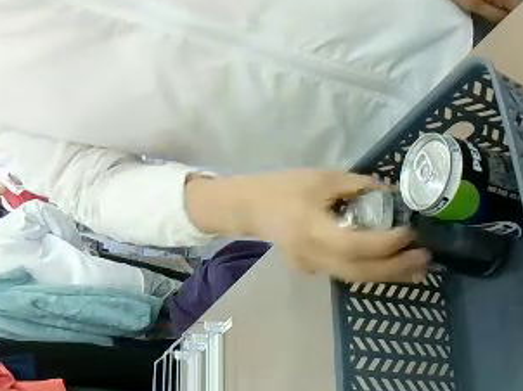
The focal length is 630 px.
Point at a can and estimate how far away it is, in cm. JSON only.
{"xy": [463, 182], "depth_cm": 43.5}
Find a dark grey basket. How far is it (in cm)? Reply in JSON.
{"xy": [520, 376], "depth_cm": 48.1}
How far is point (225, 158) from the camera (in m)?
0.683
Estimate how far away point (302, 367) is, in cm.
82.5
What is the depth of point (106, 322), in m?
2.366
